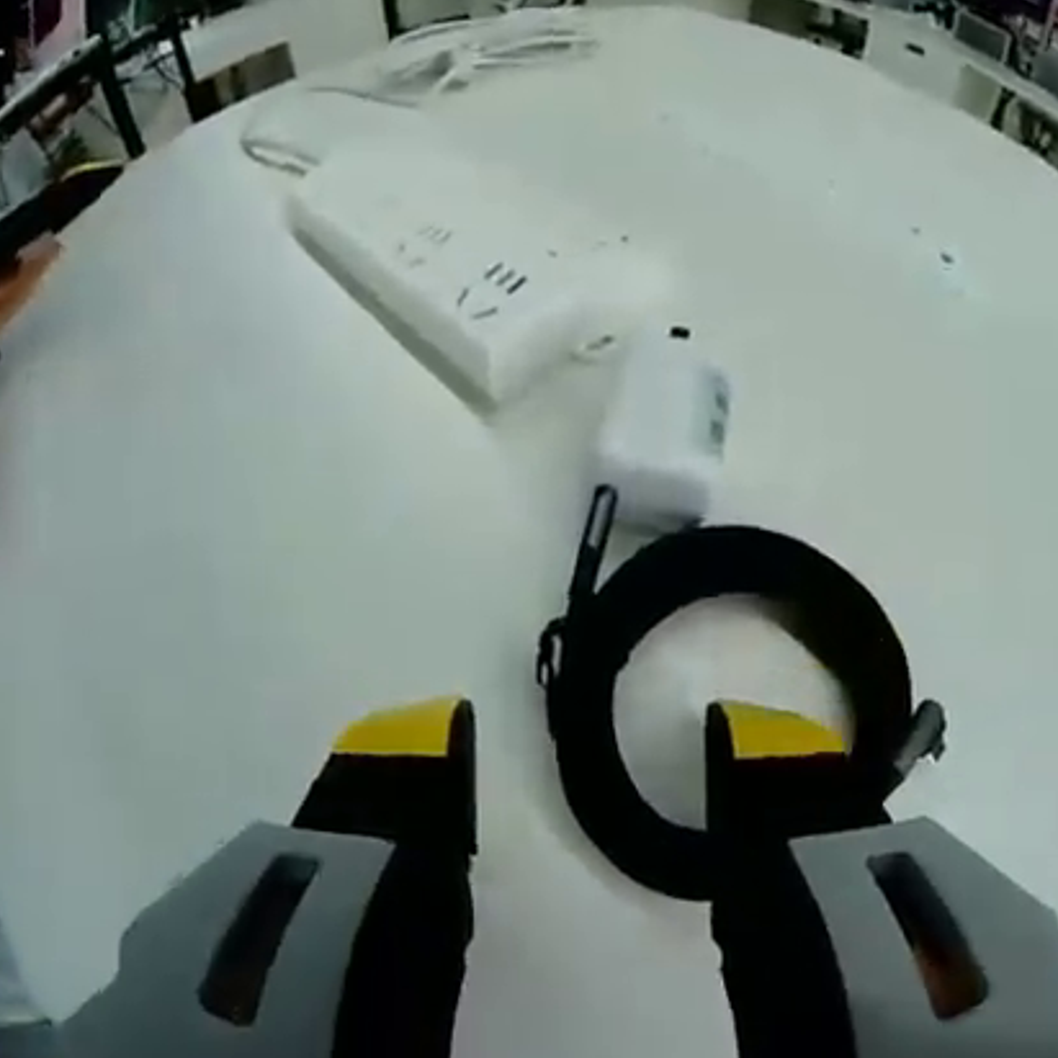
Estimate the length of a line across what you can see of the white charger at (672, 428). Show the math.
True size ≈ 3.1 cm
Edges: (607, 419), (724, 435)
Size in pixels = √((724 − 607)² + (435 − 419)²) = 118 px
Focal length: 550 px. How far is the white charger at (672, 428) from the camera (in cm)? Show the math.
Depth = focal length × true size ÷ size in pixels = 550 × 3.1 ÷ 118 = 14.4 cm
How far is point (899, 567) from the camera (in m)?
0.16
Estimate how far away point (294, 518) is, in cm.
16.2
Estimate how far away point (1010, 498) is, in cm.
17.1
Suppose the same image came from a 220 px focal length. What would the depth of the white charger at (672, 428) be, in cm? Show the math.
Depth = focal length × true size ÷ size in pixels = 220 × 3.1 ÷ 118 = 5.8 cm
